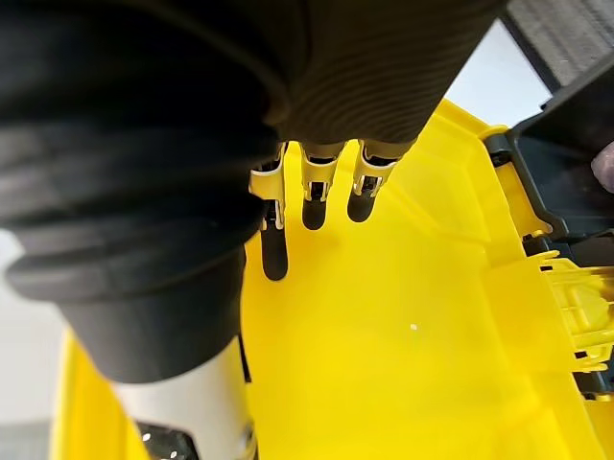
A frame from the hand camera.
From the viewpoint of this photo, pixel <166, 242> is 4.9 centimeters away.
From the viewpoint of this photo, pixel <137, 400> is 6.2 centimeters away.
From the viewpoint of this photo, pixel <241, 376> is 7.6 centimeters away.
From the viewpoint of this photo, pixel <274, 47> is 5.0 centimeters away.
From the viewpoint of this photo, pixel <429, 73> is 6.3 centimeters away.
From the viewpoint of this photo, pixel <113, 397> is 12.9 centimeters away.
